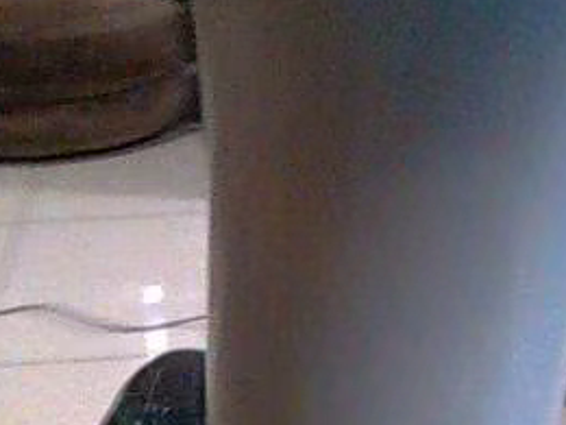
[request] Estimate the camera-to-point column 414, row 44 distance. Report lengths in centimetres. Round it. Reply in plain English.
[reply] 5 cm from the camera.
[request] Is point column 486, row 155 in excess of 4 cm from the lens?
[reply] yes
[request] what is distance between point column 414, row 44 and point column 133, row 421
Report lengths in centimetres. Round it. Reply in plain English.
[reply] Best guess: 4 cm.
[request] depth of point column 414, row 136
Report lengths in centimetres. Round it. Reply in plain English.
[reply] The camera is 5 cm from point column 414, row 136.
